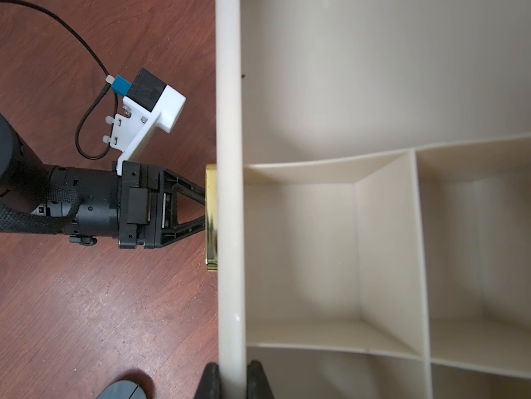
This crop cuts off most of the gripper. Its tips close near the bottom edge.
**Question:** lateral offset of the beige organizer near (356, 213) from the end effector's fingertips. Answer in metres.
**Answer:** 0.055 m right

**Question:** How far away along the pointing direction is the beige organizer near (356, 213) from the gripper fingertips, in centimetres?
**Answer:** about 5.9 cm

